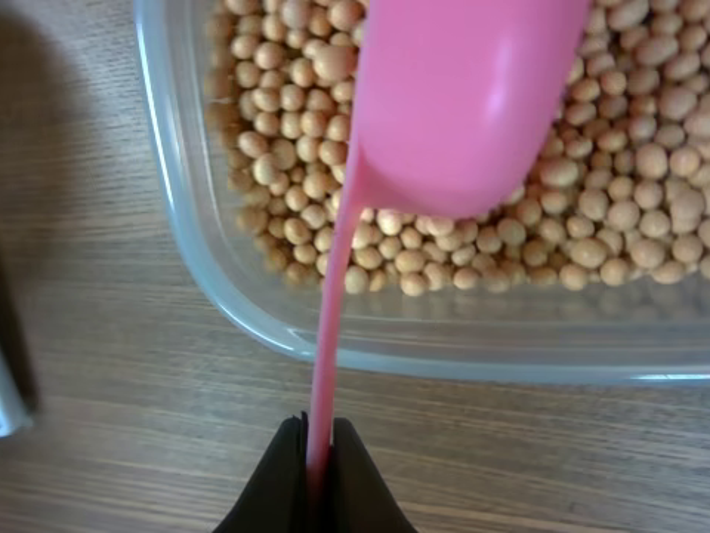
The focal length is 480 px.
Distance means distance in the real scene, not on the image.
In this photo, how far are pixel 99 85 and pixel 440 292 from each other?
15.8cm

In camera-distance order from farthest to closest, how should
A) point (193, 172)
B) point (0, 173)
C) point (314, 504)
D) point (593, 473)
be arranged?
point (0, 173)
point (593, 473)
point (193, 172)
point (314, 504)

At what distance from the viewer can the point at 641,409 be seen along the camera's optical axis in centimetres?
17.4

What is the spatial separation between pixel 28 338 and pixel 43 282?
0.036m

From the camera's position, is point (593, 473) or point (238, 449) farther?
point (238, 449)

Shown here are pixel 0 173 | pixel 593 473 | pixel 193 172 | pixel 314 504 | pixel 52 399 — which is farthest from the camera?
pixel 52 399

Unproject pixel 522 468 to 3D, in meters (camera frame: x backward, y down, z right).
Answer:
(-0.190, 0.078, 0.064)

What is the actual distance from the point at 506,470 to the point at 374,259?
116mm

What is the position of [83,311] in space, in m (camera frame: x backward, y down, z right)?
(-0.218, 0.021, -0.129)

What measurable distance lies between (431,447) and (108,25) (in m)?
0.209

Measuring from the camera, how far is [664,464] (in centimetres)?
17.7

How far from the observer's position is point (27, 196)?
8.14 inches

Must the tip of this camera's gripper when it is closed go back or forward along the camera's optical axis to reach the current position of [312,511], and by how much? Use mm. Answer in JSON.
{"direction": "back", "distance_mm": 23}

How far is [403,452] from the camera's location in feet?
0.656

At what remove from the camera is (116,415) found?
0.760 feet

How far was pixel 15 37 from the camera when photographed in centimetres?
18.6

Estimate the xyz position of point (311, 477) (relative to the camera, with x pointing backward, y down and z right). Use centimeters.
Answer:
(-7.5, 3.3, -0.7)

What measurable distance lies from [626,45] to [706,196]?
0.039 meters

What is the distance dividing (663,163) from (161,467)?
241mm

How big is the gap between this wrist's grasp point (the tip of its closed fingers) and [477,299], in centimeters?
5.5

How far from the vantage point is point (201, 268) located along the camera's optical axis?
0.111 meters

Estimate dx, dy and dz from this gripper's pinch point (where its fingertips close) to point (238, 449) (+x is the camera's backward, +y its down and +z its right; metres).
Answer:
(-0.125, 0.050, -0.047)

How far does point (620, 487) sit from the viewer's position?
0.184 m

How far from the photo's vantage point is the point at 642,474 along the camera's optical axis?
18.0 centimetres

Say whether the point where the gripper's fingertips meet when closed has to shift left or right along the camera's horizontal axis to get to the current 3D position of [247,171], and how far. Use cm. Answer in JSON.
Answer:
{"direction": "left", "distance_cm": 2.0}

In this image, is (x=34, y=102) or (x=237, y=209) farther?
(x=34, y=102)
